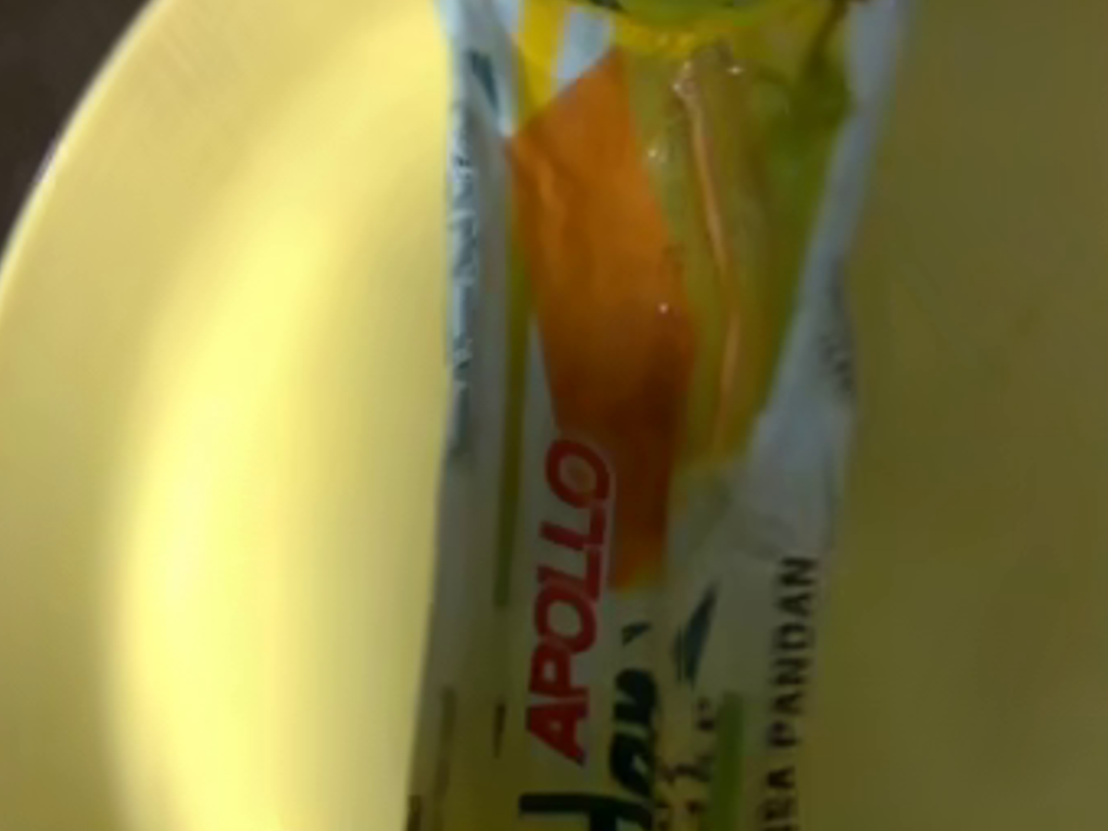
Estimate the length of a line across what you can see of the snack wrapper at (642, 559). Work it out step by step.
True span: about 3.6 cm
Edge pixels: (437, 546), (824, 571)
Span in the image = sqrt((824 - 437)^2 + (571 - 546)^2) = 388 px
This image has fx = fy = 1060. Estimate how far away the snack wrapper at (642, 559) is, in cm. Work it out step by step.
Distance = focal length * true span / span in the image = 1060 * 3.6 / 388 = 9.8 cm
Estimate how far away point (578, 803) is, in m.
0.096
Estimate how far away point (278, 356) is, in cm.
11.5
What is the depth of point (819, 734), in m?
0.115
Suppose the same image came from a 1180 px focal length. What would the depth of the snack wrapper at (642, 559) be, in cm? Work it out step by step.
Distance = focal length * true span / span in the image = 1180 * 3.6 / 388 = 10.9 cm
